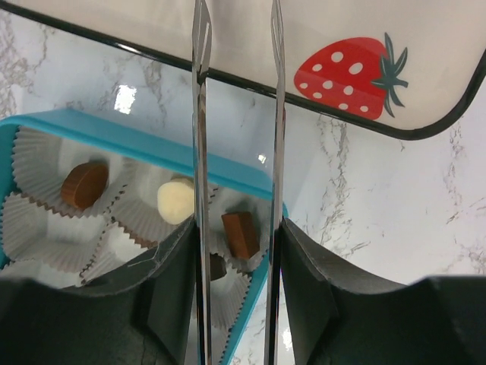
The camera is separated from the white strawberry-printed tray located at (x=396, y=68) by 22 centimeters.
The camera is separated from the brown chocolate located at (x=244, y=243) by 22 centimeters.
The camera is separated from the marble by 25 centimeters.
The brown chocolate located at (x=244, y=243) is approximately 2 centimeters in width.
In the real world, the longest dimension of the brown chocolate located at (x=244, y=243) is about 4 centimeters.
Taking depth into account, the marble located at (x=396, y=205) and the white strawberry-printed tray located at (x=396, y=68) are 11 centimeters apart.
